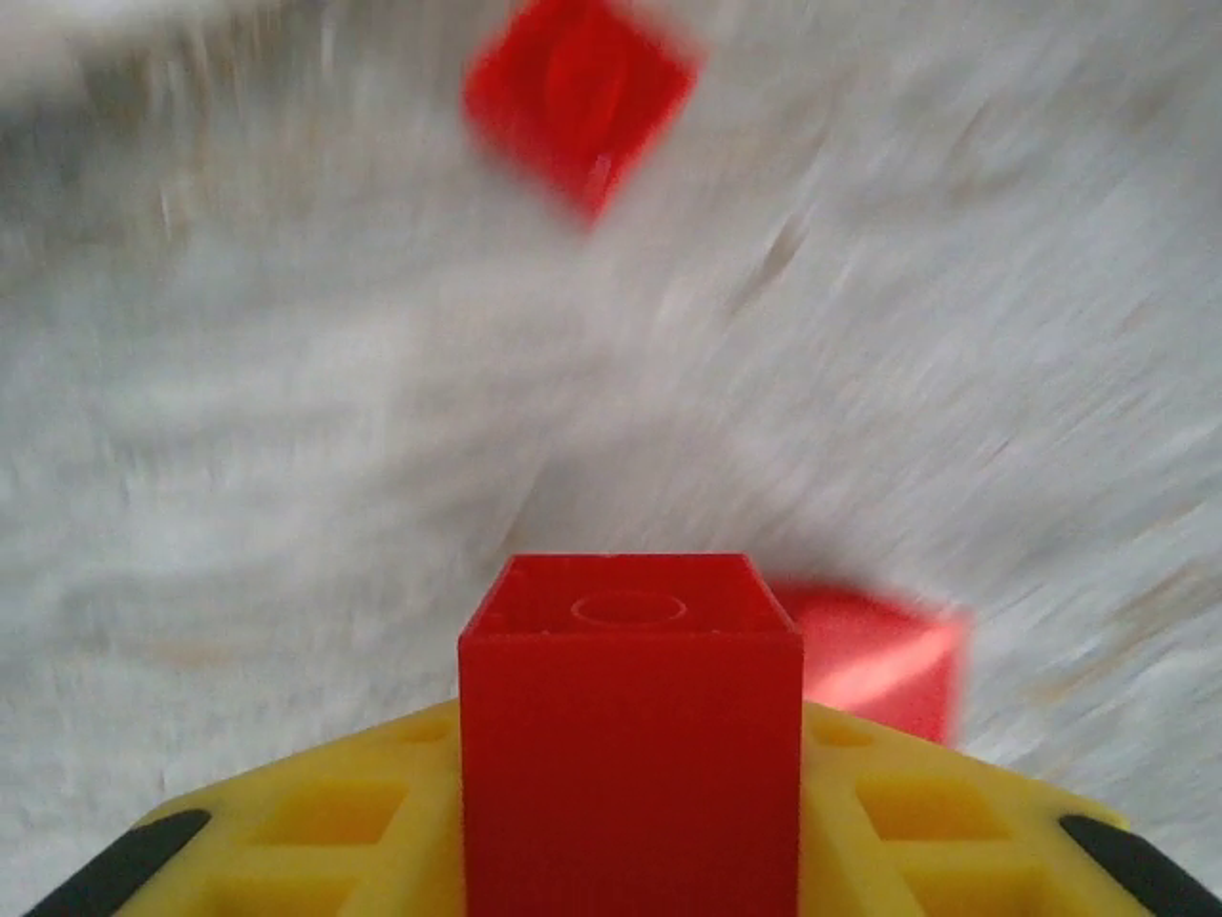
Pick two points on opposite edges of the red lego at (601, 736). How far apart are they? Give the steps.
Physical size ~ 2.9 cm
Endpoints: (463, 736), (800, 736)
Apparent size = 800 - 463 = 337 px
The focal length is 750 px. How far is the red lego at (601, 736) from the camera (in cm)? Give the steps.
Depth = focal length * physical size / apparent size = 750 * 2.9 / 337 = 6.5 cm
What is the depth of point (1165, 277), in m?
0.174
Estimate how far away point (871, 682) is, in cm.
12.9
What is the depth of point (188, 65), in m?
0.141
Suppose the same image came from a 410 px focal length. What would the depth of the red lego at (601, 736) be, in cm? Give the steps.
Depth = focal length * physical size / apparent size = 410 * 2.9 / 337 = 3.5 cm
